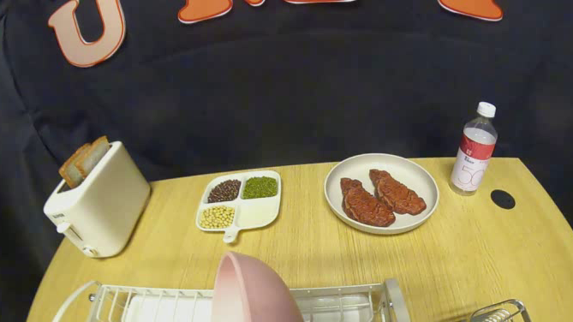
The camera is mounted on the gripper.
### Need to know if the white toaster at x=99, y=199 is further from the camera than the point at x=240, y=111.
no

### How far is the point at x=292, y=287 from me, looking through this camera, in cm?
~32.5 cm

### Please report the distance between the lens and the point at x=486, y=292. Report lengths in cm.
~26.3 cm

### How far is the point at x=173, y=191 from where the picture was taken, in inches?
~21.9 in

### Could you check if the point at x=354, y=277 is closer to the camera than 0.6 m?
yes

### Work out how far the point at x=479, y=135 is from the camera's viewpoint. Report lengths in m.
~0.369 m

